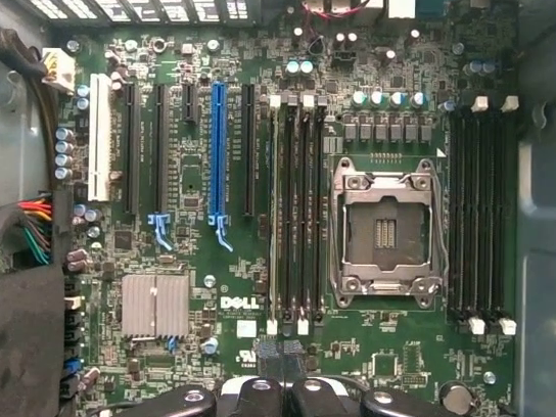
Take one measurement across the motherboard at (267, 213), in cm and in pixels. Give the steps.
Real span ≈ 30.5 cm
Edges: (75, 213), (514, 213)
Apparent span = 514 - 75 = 439 px
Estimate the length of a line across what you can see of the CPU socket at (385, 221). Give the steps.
Real span ≈ 8.4 cm
Edges: (385, 172), (385, 294)
Apparent span = 294 - 172 = 122 px
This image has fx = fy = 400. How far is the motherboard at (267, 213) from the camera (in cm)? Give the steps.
Distance = focal length × real span / apparent span = 400 × 30.5 / 439 = 27.8 cm
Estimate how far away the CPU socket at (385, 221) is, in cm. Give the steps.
Distance = focal length × real span / apparent span = 400 × 8.4 / 122 = 27.5 cm
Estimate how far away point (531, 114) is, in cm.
26.5
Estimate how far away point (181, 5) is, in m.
0.255
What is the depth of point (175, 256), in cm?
28.2
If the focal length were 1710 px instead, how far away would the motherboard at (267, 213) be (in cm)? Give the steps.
Distance = focal length × real span / apparent span = 1710 × 30.5 / 439 = 118.8 cm
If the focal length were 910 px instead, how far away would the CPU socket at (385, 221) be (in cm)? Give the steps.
Distance = focal length × real span / apparent span = 910 × 8.4 / 122 = 62.7 cm
